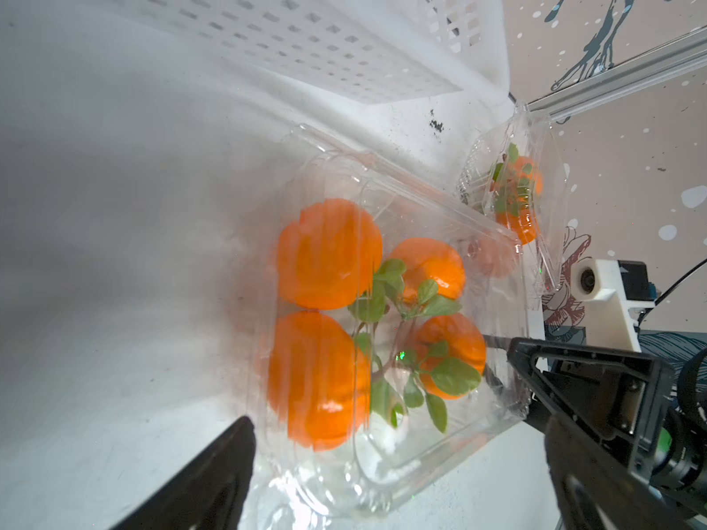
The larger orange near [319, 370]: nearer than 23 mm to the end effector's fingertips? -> no
